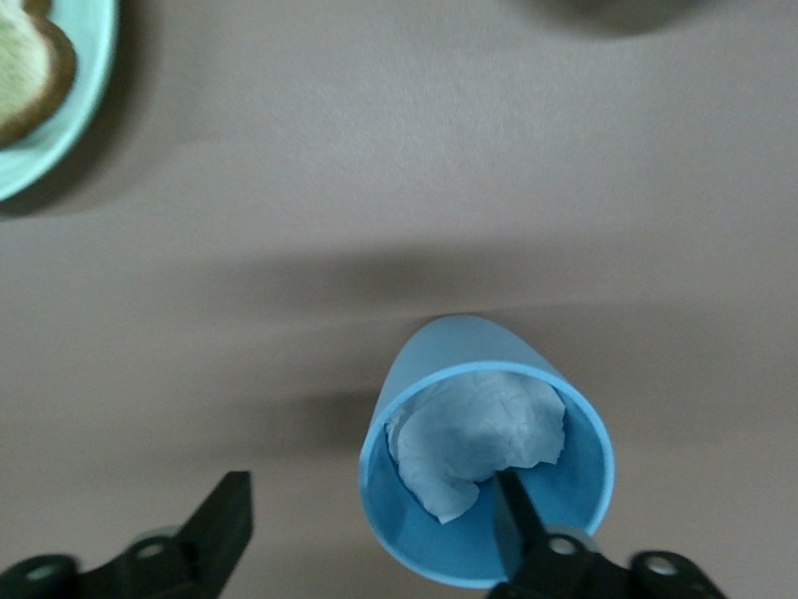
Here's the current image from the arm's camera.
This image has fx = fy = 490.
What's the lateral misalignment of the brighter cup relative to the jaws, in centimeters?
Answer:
2.9 centimeters right
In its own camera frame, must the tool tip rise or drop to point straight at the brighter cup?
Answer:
Down
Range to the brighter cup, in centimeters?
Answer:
17.0 centimeters
